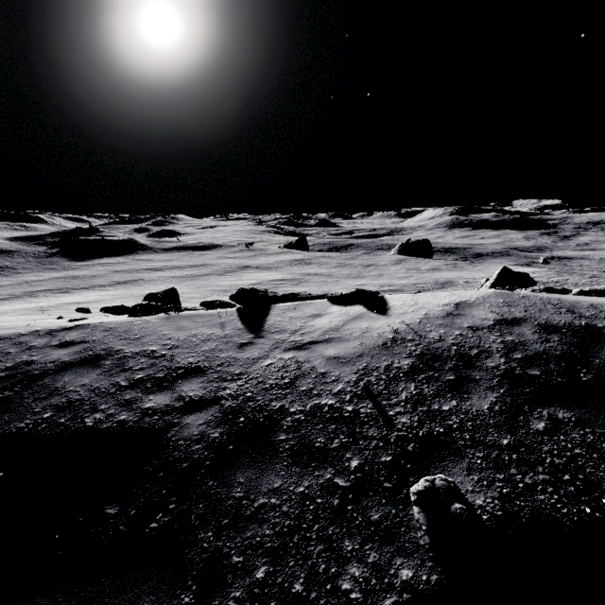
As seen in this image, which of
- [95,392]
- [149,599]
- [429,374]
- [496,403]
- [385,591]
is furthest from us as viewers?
[95,392]

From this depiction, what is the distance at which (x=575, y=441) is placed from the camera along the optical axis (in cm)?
346

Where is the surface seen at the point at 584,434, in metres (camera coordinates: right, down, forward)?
(3.30, 1.54, 3.54)

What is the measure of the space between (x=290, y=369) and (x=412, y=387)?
2014mm

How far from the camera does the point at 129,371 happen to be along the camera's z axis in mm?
5656

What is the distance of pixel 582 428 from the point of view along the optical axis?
3605 millimetres

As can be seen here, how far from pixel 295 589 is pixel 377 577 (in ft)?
2.29

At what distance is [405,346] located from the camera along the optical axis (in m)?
5.52

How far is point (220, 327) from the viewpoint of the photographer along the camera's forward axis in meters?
7.42

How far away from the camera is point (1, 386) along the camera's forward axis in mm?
5371

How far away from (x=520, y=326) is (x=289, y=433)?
15.8ft

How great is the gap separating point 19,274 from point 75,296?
3810 centimetres

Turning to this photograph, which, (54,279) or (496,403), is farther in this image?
(54,279)

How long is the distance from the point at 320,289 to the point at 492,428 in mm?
46200

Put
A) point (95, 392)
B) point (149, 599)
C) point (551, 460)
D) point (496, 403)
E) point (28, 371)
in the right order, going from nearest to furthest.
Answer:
point (149, 599), point (551, 460), point (496, 403), point (95, 392), point (28, 371)

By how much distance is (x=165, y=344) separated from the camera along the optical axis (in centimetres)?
662

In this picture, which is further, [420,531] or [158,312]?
[158,312]

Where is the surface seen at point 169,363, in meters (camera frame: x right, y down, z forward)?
(-2.59, 1.19, 5.89)

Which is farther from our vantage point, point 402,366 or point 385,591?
point 402,366

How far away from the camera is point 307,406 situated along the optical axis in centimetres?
438

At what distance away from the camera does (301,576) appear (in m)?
2.62

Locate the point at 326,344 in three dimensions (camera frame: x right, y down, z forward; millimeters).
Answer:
(482, 841, 6051)

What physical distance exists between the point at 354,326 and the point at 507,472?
12.7 feet
